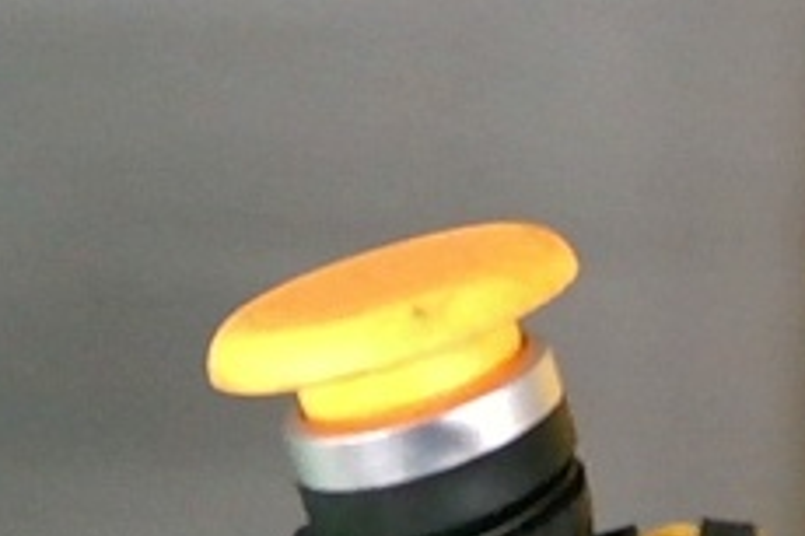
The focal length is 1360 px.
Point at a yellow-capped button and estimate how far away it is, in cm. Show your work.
Pixel: (393, 331)
Endpoints: (225, 391), (574, 275)
Span in pixels = √((574 − 225)² + (391 − 275)²) = 368 px
Physical span ≈ 3.9 cm
Distance = focal length × physical span ÷ span in pixels = 1360 × 3.9 ÷ 368 = 14.4 cm
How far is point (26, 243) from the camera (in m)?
0.34
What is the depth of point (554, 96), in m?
0.33
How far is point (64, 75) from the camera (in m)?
0.33
